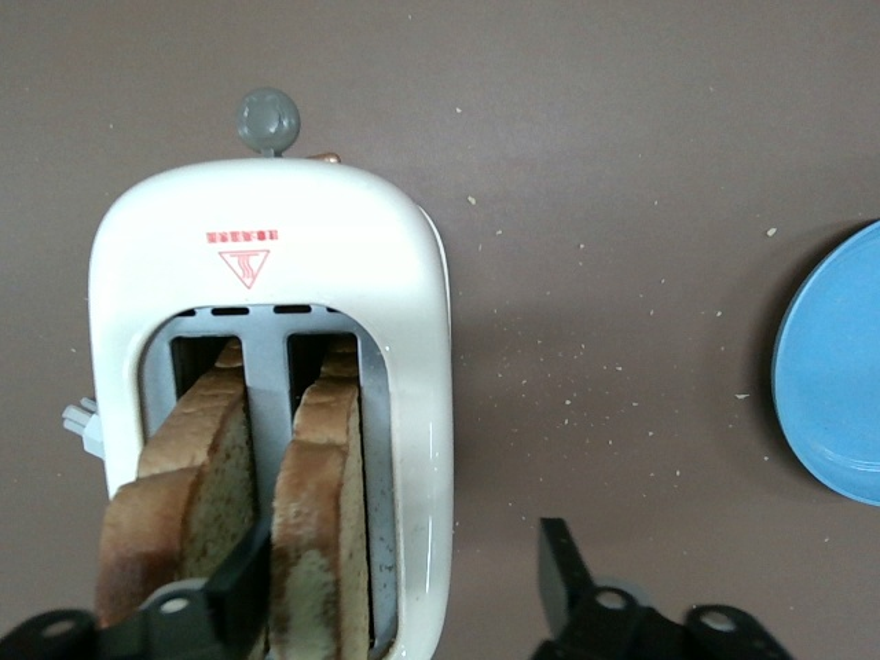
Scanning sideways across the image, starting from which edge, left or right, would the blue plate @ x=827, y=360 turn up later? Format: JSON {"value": "left"}
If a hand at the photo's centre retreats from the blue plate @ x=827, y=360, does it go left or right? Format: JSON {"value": "left"}
